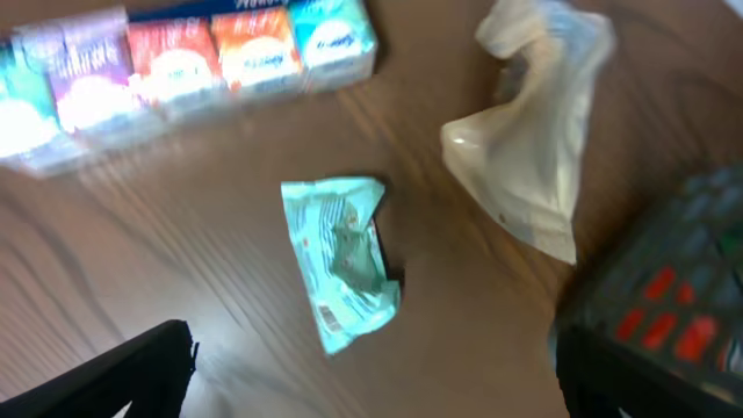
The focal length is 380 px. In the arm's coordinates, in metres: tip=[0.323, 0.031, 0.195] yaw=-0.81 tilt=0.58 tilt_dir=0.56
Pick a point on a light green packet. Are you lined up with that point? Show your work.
Light green packet: at (329, 204)
Where the gripper would land: (340, 285)
Gap right in the picture ≈ -0.009 m
Gap up in the picture ≈ 0.056 m
Picture right, in the arm's axes = (cos(yaw), sin(yaw)) = (cos(-0.81), sin(-0.81)) = (0.689, -0.724)
Picture up, in the arm's axes = (-sin(yaw), cos(yaw)) = (0.724, 0.689)
Move = gap right × picture right + gap up × picture up = -0.009 × (0.689, -0.724) + 0.056 × (0.724, 0.689) = (0.034, 0.045) m
Target = tip + move = (0.323, 0.031) + (0.034, 0.045) = (0.357, 0.076) m
Distance to move = √(0.034² + 0.045²) = 0.056 m
Lined up (within 0.02 m)? 0.056 ≥ 0.02, so no
